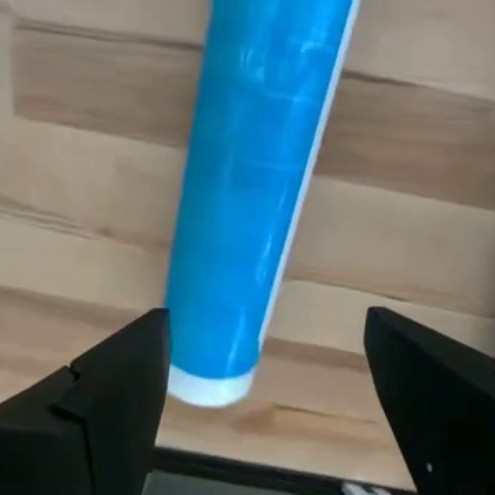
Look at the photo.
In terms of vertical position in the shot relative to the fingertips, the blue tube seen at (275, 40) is further up.
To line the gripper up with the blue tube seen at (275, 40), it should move 0.3 centimetres right and 6.7 centimetres up.
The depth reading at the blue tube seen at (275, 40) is 13.0 centimetres.
